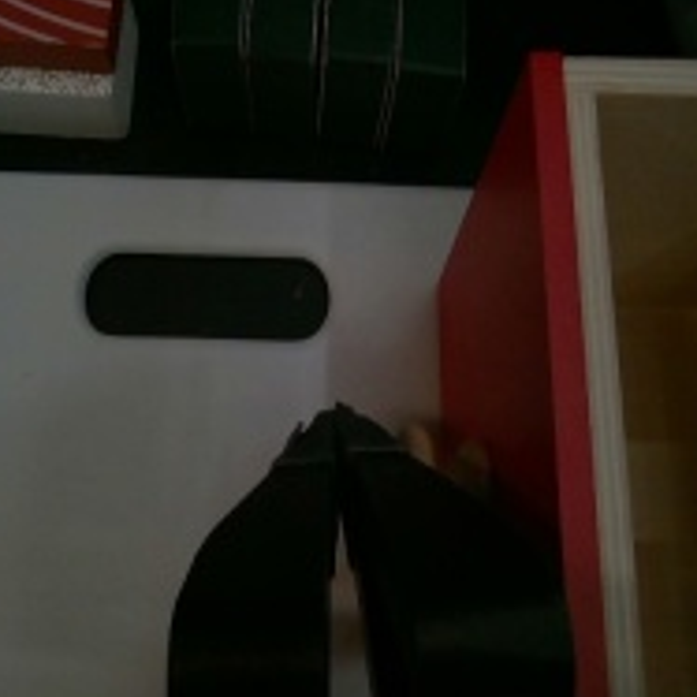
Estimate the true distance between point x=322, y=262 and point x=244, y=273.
0.026 m.
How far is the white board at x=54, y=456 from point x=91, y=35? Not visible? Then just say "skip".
0.098 m.
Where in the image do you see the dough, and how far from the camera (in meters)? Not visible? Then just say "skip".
skip
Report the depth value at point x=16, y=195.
0.190 m.
